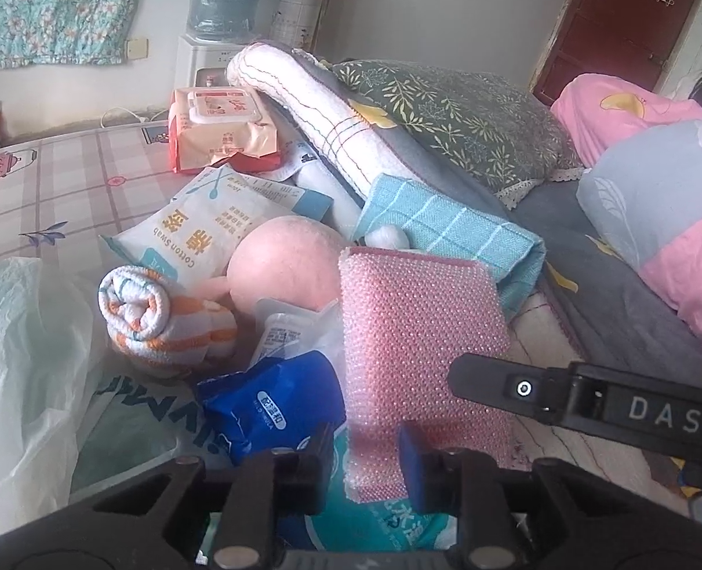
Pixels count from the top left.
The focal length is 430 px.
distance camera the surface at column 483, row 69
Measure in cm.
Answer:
From the viewpoint of this photo, the surface at column 483, row 69 is 224.7 cm away.
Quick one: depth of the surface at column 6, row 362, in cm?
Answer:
Relative to the camera, the surface at column 6, row 362 sits at a depth of 11.6 cm.
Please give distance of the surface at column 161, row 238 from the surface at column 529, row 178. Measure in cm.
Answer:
The distance of the surface at column 161, row 238 from the surface at column 529, row 178 is about 42.6 cm.
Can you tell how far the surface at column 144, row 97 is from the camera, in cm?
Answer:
From the lens, the surface at column 144, row 97 is about 155.2 cm away.
